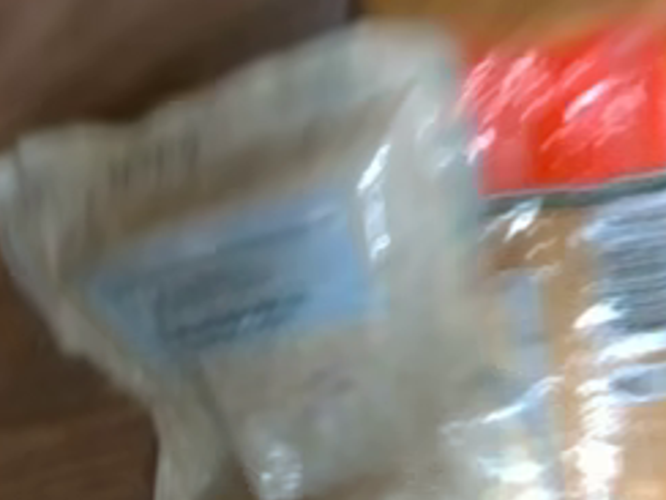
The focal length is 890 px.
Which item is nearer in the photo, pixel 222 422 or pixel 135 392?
pixel 222 422

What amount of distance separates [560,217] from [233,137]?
91 millimetres

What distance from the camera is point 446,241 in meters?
0.235

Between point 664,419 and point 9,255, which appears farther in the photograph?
point 9,255

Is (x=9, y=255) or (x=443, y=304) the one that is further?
(x=9, y=255)

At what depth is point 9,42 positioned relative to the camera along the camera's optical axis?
0.880 feet

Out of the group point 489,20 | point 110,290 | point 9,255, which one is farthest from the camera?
point 9,255

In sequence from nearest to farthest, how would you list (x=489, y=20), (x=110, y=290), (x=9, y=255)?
(x=489, y=20)
(x=110, y=290)
(x=9, y=255)

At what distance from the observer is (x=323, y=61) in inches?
9.20

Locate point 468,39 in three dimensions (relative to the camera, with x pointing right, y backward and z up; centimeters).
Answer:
(3.5, -22.7, 5.4)

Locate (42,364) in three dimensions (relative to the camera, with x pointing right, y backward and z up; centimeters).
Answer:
(-9.3, -29.1, -3.7)

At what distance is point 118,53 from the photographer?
0.267 m

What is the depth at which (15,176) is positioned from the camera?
0.886 feet

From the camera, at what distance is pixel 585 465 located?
24.8cm

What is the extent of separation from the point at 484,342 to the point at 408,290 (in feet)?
0.087

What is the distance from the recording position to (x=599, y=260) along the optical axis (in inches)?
9.25

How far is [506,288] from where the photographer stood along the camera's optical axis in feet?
0.782

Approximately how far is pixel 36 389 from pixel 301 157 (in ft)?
0.413

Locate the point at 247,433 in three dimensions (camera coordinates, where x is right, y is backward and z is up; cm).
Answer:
(-2.3, -24.2, -4.9)

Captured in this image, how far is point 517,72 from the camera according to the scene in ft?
0.741

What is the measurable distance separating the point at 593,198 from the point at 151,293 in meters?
0.121

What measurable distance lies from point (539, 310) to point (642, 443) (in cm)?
4.9

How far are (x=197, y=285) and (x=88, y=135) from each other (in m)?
0.060
